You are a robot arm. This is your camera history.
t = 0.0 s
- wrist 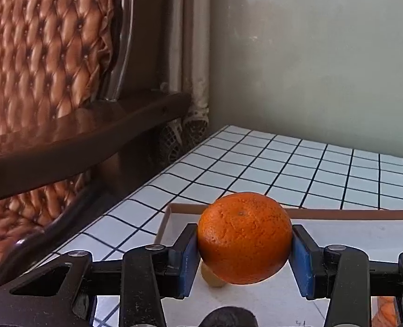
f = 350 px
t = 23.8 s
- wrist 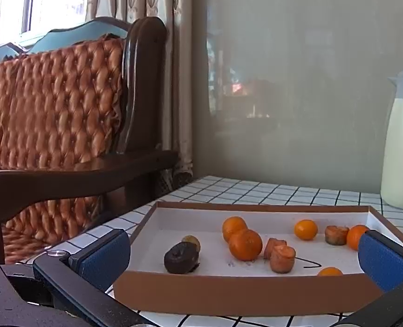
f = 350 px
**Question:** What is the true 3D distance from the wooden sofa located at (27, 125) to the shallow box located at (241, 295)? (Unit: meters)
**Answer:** Approximately 0.852 m.

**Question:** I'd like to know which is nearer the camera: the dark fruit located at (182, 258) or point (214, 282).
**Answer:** Point (214, 282).

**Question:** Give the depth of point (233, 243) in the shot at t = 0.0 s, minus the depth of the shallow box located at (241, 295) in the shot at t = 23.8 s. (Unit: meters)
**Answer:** -0.183 m.

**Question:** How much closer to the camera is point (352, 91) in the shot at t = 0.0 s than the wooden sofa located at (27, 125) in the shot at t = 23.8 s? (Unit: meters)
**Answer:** 0.349 m.

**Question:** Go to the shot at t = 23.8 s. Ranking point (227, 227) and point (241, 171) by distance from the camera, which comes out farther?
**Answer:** Point (241, 171).

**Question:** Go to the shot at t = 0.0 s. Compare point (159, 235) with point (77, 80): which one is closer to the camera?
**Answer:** Point (159, 235).

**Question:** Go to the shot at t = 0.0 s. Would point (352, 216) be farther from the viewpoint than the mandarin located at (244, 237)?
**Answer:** Yep.

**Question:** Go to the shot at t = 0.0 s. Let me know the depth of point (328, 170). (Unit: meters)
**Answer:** Approximately 0.493 m.

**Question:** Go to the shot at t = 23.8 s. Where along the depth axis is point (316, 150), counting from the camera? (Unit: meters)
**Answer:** Approximately 0.794 m.

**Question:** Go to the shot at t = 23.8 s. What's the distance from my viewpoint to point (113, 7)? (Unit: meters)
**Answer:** Approximately 0.892 m.

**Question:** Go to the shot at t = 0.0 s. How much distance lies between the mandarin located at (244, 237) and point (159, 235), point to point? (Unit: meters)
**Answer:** Approximately 0.164 m.

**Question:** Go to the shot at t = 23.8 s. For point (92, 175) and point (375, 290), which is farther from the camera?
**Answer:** Point (92, 175).

